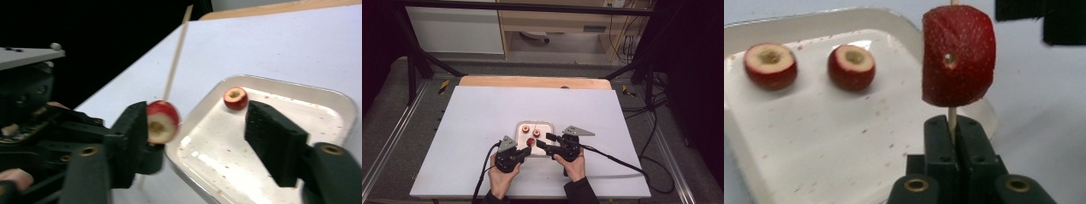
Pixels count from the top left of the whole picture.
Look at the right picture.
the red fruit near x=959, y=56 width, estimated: 2.0 centimeters
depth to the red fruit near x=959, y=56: 7.8 centimeters
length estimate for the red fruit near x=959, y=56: 2.9 centimeters
